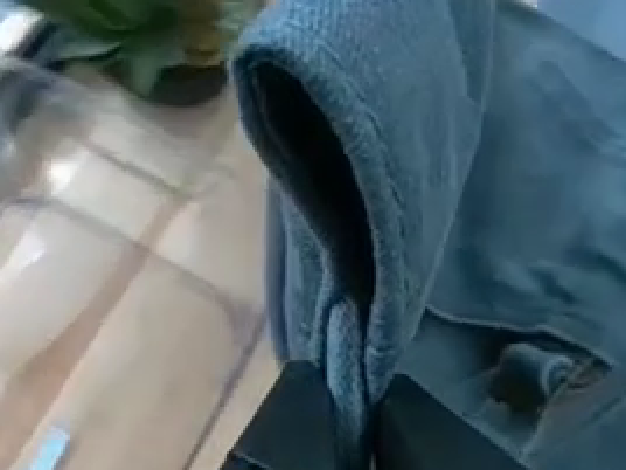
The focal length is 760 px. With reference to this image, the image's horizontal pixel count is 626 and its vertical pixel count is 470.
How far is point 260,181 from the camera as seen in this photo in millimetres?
424

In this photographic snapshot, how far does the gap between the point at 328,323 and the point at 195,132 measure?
344 millimetres

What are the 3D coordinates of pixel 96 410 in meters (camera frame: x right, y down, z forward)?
(-0.105, 0.085, 0.362)

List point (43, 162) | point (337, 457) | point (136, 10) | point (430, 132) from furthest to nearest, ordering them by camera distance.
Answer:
point (43, 162)
point (136, 10)
point (430, 132)
point (337, 457)

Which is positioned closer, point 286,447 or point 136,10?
point 286,447

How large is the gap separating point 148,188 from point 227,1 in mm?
107

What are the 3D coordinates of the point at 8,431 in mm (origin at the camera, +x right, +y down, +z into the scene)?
(-144, 93, 353)

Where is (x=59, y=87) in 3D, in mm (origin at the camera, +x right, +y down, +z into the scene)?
(-142, -82, 429)

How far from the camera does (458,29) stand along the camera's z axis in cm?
12.5

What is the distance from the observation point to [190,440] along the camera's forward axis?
0.361 m

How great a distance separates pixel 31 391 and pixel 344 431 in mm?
316

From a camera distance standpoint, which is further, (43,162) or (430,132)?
(43,162)

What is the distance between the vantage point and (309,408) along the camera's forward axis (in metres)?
0.089

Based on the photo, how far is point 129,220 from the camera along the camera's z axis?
0.404 meters

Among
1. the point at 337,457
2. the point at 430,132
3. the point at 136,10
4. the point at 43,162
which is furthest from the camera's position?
the point at 43,162

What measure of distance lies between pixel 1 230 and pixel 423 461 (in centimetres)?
36.0

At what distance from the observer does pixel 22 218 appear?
0.396 metres

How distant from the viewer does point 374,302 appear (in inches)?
3.93

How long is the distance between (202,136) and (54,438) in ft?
0.589

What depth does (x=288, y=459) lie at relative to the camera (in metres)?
0.075

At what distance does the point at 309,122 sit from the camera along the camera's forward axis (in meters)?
0.101

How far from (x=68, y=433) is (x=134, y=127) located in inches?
6.72
